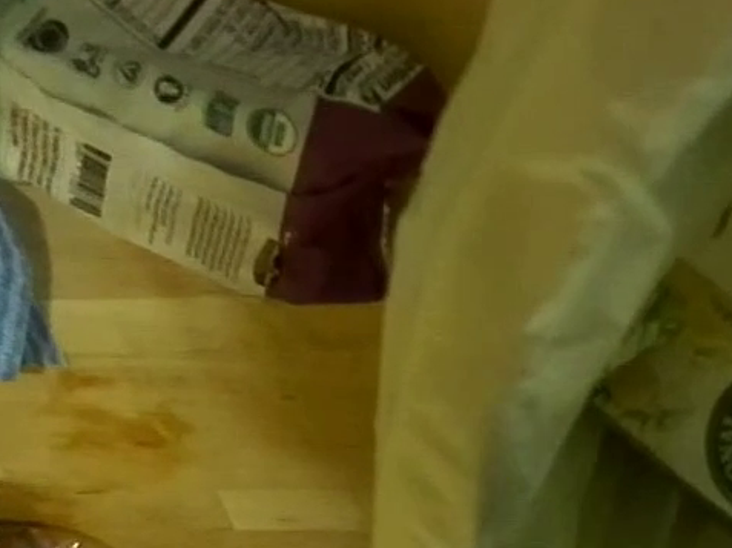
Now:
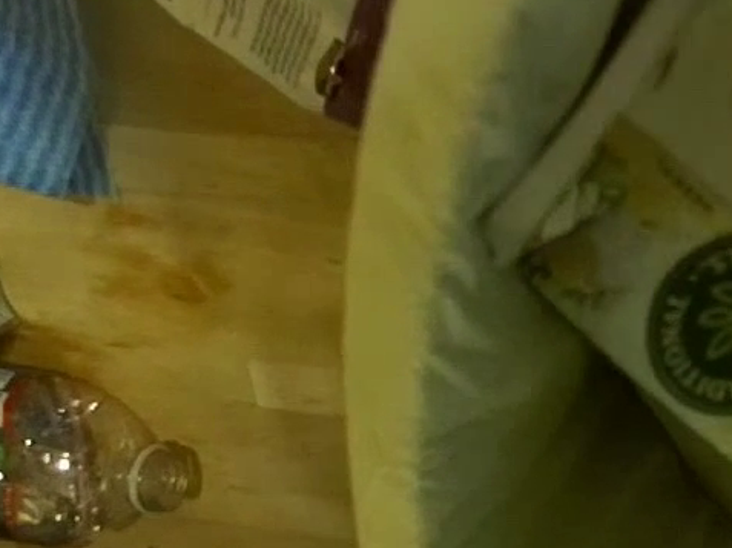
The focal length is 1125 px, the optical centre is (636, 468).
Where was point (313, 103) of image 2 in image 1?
[254, 291]
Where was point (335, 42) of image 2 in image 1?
[268, 241]
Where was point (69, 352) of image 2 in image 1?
[41, 503]
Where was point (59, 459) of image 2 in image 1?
out of view
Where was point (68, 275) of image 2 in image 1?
[29, 436]
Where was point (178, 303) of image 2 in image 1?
[143, 449]
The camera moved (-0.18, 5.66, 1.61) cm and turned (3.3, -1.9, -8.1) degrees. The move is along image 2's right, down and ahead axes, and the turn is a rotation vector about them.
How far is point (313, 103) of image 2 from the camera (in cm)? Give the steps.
Same point in image 1: (254, 291)
Lens distortion: small
With the camera's turn undone = (254, 291) rotated by (-3.3, 1.9, 8.1) degrees = (322, 310)
Parallax in y = 310 − 103 = 207 px
Pixels from centre = 310 − 468 = -158 px
Depth = (focal length × move down − pixels from centre × move ahead) ÷ parallax = (1125 × 5.66 − (-158) × 1.61) ÷ 207 = (6367.5 − (-254.38)) ÷ 207 = 6621.88 ÷ 207 = 32.0 cm
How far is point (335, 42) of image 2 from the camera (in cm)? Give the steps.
Same point in image 1: (268, 241)
Lens distortion: small
With the camera's turn undone = (268, 241) rotated by (-3.3, 1.9, 8.1) degrees = (343, 264)
Parallax in y = 264 − 42 = 222 px
Pixels from centre = 264 − 468 = -204 px
Depth = (focal length × move down − pixels from centre × move ahead) ÷ parallax = (1125 × 5.66 − (-204) × 1.61) ÷ 222 = (6367.5 − (-328.44)) ÷ 222 = 6695.94 ÷ 222 = 30.2 cm
